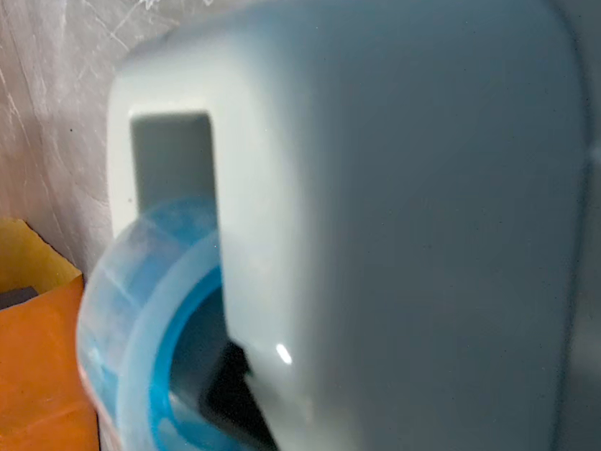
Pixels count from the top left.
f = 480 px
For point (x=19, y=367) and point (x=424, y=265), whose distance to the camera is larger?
point (x=19, y=367)
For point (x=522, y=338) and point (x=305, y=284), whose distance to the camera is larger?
point (x=522, y=338)
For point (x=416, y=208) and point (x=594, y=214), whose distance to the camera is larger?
point (x=594, y=214)
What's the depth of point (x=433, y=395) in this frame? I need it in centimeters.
6.9 centimetres
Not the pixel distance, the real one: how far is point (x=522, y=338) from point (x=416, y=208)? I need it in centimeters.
3.1 centimetres
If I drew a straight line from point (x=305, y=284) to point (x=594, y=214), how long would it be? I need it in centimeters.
4.9 centimetres
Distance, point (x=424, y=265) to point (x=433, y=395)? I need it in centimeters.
1.7 centimetres
